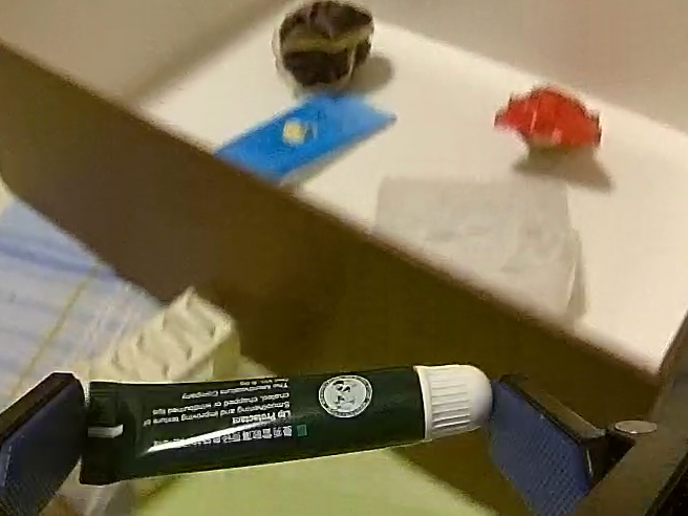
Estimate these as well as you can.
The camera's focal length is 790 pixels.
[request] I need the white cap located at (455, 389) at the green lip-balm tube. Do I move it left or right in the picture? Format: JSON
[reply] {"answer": "left"}
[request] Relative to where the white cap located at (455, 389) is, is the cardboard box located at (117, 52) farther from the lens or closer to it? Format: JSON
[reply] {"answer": "farther"}
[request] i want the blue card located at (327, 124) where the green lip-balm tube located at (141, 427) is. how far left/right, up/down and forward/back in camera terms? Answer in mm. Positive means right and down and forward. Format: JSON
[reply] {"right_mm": -45, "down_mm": 78, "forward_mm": -280}
